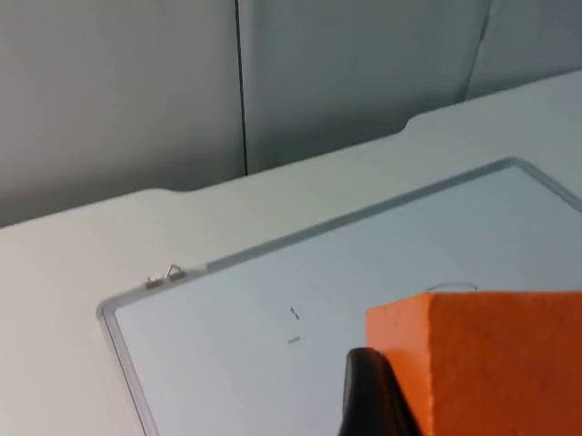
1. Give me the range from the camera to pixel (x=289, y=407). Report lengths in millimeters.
508 millimeters or so.
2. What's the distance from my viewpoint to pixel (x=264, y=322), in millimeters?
About 577 millimeters from the camera.
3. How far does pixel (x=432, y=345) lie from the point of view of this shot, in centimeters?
Looks like 9.2 centimeters.
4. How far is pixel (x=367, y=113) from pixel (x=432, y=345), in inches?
Approximately 32.4 inches.
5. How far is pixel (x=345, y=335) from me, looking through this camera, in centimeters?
About 56.5 centimeters from the camera.
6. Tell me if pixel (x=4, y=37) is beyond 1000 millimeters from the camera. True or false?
False
